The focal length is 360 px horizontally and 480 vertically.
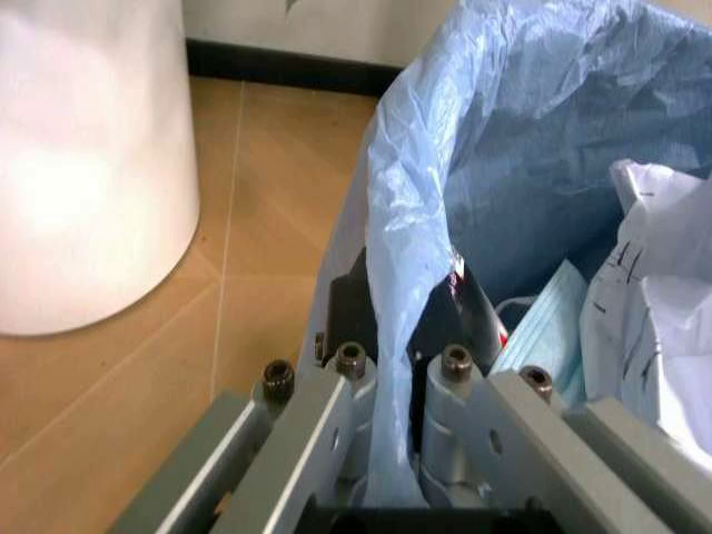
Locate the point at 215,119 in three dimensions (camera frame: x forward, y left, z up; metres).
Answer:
(0.744, 0.285, 0.230)

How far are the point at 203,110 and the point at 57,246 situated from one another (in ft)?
1.425

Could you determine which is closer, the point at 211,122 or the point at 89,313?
the point at 89,313

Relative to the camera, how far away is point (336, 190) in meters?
0.699

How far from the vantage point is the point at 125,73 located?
1.158 feet

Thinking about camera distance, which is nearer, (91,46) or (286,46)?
(91,46)

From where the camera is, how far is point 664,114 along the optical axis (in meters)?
0.155

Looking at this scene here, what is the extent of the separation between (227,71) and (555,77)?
82.4 centimetres

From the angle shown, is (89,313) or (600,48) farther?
(89,313)

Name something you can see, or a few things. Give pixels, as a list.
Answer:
- pale blue face mask (546, 334)

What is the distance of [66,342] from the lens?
1.476ft

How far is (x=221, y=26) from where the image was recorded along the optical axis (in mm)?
779

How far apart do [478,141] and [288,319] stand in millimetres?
411

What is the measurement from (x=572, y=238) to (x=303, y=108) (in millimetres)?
716

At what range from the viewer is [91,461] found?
390mm

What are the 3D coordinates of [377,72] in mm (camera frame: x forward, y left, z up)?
(875, -60, 355)

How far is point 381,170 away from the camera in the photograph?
0.101 meters

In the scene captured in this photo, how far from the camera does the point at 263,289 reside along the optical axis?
21.58 inches
